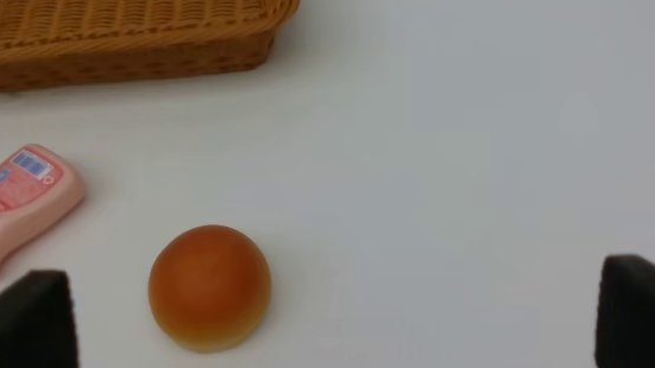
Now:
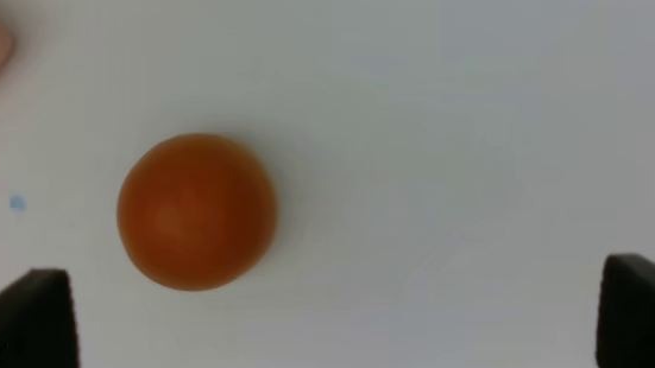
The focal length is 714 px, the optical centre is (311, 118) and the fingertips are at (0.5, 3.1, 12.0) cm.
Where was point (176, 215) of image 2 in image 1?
[196, 267]
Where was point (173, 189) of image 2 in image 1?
[193, 249]
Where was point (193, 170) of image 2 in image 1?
[208, 238]
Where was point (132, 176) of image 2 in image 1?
[163, 252]
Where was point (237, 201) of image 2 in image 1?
[240, 258]
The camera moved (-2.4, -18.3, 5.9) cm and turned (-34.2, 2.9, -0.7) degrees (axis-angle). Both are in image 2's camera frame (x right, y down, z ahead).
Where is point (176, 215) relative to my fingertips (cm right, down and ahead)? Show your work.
Same point in image 1: (196, 267)
Lens distortion: small
Without the rotation = (196, 267) rotated by (34.2, -2.9, 0.7) degrees = (150, -179)
Parallax in y = -179 - 215 = -394 px
Pixels from centre = -179 - 118 = -297 px
Depth = (focal length · move down - pixels from centre · move ahead) / parallax = (714 · (-18.3) - (-297) · 5.9) / (-394) = (-13066.2 - (-1752.3)) / (-394) = -11313.9 / (-394) = 28.7 cm
Right of the camera = (x - centre x) · depth / focal length = (176 - 311) · 28.7 / 714 = -5.4 cm
Down from the camera = (y - centre y) · depth / focal length = (215 - 118) · 28.7 / 714 = 3.9 cm
Offset = (right, down, depth) - fingertips = (-5.4, 3.9, 28.7) - (0.5, 3.1, 12.0) = (-5.9, 0.8, 16.7) cm
Between the fingers? no
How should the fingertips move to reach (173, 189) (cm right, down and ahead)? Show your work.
Same point in image 1: (193, 249)
Lens distortion: small
Without the rotation = (193, 249) rotated by (34.2, -2.9, 0.7) degrees = (145, -200)
Parallax in y = -200 - 189 = -389 px
Pixels from centre = -200 - 118 = -318 px
Depth = (focal length · move down - pixels from centre · move ahead) / parallax = (714 · (-18.3) - (-318) · 5.9) / (-389) = (-13066.2 - (-1876.2)) / (-389) = -11190 / (-389) = 28.8 cm
Right of the camera = (x - centre x) · depth / focal length = (173 - 311) · 28.8 / 714 = -5.6 cm
Down from the camera = (y - centre y) · depth / focal length = (189 - 118) · 28.8 / 714 = 2.9 cm
Offset = (right, down, depth) - fingertips = (-5.6, 2.9, 28.8) - (0.5, 3.1, 12.0) = (-6.1, -0.2, 16.8) cm
Between the fingers? no
